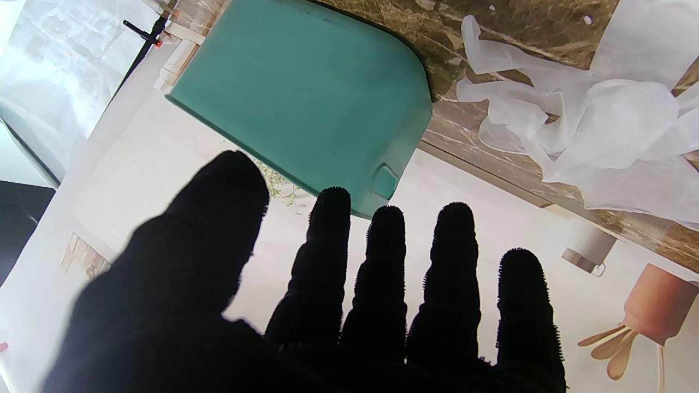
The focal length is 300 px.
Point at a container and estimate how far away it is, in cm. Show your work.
Location: (305, 99)
Opposite edges: (266, 165), (361, 20)
Size in the image = √((361 − 266)² + (165 − 20)²) = 173 px
Physical size ≈ 14.4 cm
Distance = focal length × physical size / size in the image = 300 × 14.4 / 173 = 25.0 cm
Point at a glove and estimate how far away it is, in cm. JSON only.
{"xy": [601, 120], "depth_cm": 17.2}
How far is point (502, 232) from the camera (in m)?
0.52
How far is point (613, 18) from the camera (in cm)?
13.3
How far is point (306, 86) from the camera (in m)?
0.25
